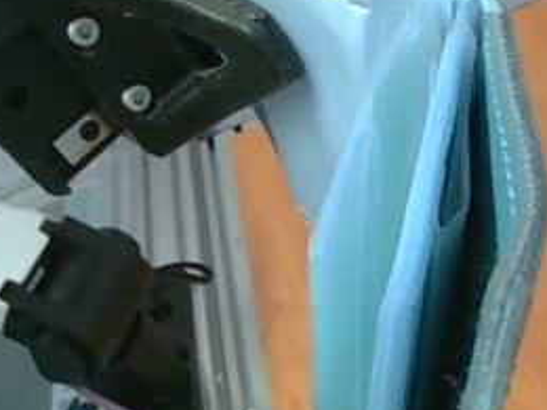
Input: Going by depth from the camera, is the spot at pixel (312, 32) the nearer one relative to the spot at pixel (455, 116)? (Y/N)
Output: N
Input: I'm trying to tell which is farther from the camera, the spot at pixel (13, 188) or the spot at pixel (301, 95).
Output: spot at pixel (13, 188)
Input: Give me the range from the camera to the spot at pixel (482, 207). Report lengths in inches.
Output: 3.4
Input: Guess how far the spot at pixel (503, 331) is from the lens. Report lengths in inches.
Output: 3.1
